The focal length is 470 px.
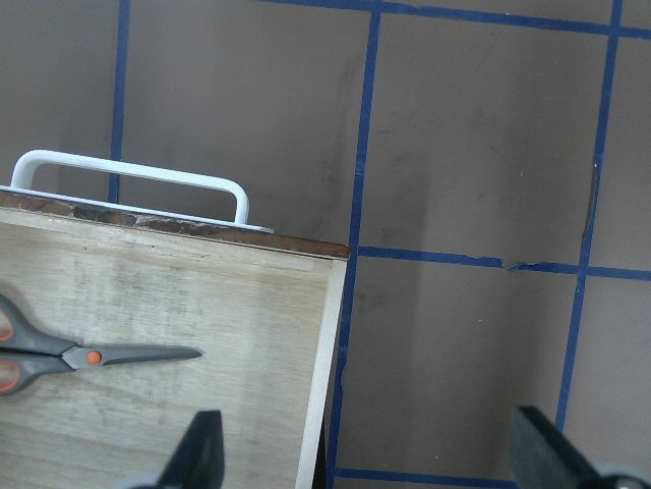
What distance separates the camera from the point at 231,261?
1.180 ft

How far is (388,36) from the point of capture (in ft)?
1.523

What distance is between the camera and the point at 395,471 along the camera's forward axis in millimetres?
505

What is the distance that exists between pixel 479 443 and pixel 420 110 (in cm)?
35.6

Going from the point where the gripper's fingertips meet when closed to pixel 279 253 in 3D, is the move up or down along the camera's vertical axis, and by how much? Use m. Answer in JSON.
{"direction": "up", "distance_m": 0.052}

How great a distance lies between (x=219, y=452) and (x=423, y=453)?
0.420m

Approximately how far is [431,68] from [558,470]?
423 millimetres

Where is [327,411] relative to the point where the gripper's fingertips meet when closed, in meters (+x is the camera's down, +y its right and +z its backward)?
(0.119, -0.015, -0.338)

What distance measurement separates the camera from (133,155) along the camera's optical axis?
472 millimetres

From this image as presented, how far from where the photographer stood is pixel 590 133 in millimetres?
475

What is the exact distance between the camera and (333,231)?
0.481 m

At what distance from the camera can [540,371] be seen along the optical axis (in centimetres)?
49.7

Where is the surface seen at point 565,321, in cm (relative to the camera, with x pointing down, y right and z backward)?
(8.4, 24.5, -49.3)

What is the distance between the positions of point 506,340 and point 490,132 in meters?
0.216

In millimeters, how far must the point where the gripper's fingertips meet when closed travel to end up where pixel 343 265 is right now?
167

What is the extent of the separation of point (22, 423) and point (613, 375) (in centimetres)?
55.3

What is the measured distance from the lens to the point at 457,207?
1.576 ft

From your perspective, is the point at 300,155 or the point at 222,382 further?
the point at 300,155

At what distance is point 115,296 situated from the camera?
1.159ft

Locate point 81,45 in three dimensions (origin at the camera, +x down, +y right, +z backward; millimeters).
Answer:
(-193, -245, -461)

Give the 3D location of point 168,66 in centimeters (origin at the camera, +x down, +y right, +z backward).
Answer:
(-17.3, -16.1, -46.4)

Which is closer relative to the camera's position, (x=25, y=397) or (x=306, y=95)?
(x=25, y=397)

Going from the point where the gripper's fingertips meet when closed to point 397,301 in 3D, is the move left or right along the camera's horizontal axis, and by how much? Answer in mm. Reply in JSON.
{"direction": "right", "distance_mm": 58}

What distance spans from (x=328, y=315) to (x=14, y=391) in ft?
0.766
